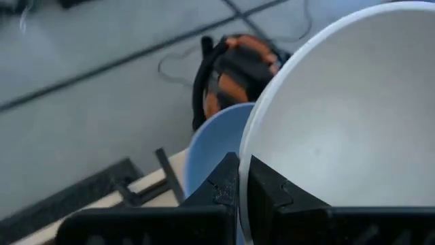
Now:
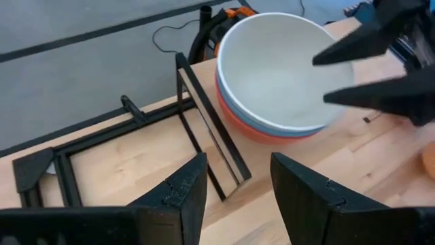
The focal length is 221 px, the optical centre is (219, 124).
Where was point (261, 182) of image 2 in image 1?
out of view
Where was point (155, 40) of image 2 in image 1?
[162, 69]
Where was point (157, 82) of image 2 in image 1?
[164, 113]
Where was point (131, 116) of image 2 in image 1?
[121, 198]
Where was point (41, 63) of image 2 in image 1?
[52, 103]
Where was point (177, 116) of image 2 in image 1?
[172, 189]
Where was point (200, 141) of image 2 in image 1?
hidden
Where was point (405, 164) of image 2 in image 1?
out of view
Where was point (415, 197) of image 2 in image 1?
out of view
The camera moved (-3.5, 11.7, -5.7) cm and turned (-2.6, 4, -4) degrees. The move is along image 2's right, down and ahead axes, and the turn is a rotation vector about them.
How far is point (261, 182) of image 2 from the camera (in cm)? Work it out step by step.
In image 1: out of view, so can't triangulate
Depth ≈ 43.6 cm
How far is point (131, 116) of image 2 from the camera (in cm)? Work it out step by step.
In image 1: (121, 198)
Lens distortion: small
Corrected for the turn = (121, 198) rotated by (2.6, -4, 4) degrees = (99, 182)
Shift in y = 182 - 116 = 66 px
Pixels from centre = 182 - 124 = 58 px
Depth = (focal length × move down - pixels from centre × move ahead) / shift = (221 × 11.7 - 58 × (-5.7)) / 66 = (2585.7 - (-330.6)) / 66 = 2916.3 / 66 = 44.2 cm
